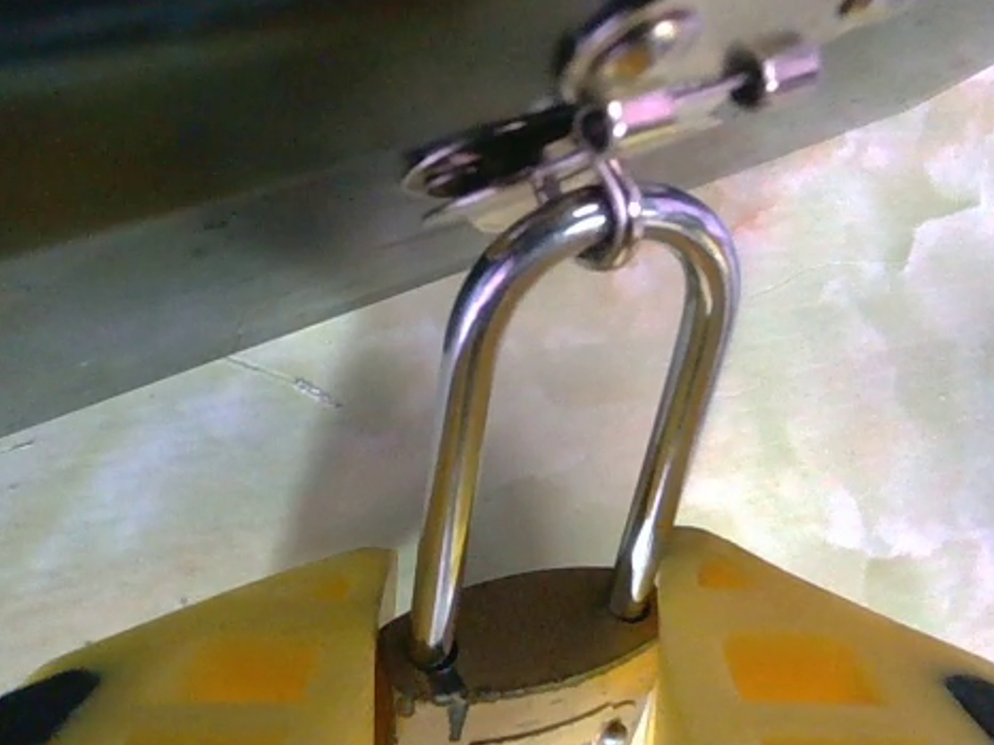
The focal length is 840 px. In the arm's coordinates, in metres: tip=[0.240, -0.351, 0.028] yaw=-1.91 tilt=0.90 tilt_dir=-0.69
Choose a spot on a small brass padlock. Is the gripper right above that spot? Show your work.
Small brass padlock: at (541, 688)
Spot straight below the gripper: (511, 535)
Offset right in the picture ≈ -0.003 m
Offset up in the picture ≈ -0.014 m
Picture right, in the arm's axes = (cos(yaw), sin(yaw)) = (cos(-1.91), sin(-1.91)) = (-0.333, -0.943)
Picture up, in the arm's axes = (-sin(yaw), cos(yaw)) = (0.943, -0.333)
Move = offset right · picture right + offset up · picture up = -0.003 · (-0.333, -0.943) + (-0.014) · (0.943, -0.333) = (-0.012, 0.007) m
New position = tip + move = (0.240, -0.351) + (-0.012, 0.007) = (0.228, -0.344) m
Length of the move = √((-0.012)² + 0.007²) = 0.014 m
Lined up (within 0.02 m)? 0.014 < 0.02, so yes
